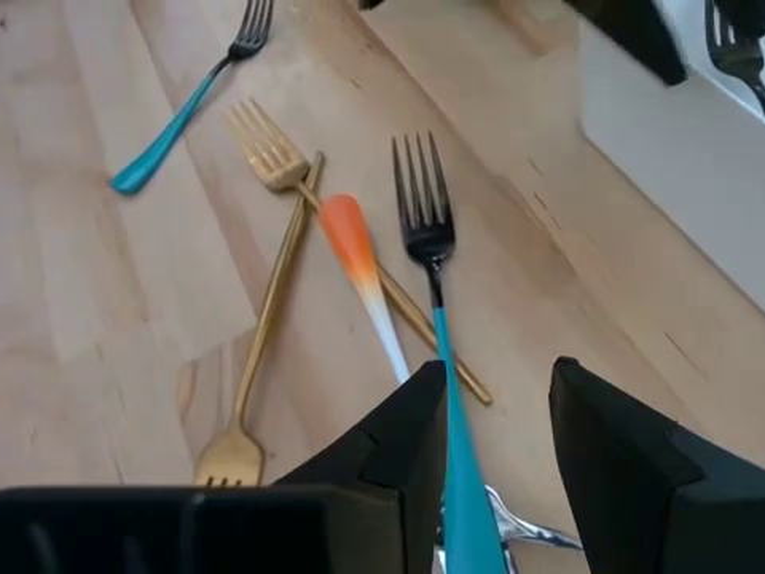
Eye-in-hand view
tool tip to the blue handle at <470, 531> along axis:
4.8cm.
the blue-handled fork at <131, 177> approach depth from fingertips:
20.1cm.
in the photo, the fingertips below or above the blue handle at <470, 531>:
Above.
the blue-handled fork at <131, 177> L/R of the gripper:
Left.
